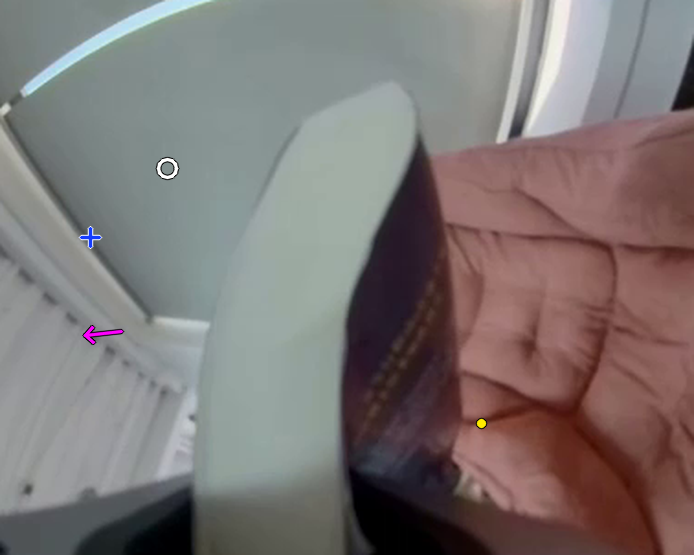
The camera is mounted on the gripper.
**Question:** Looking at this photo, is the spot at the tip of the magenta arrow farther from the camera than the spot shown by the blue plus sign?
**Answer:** Yes

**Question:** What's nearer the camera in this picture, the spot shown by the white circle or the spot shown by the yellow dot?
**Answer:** The spot shown by the yellow dot

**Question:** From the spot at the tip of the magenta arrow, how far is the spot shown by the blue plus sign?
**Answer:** 84.4 centimeters

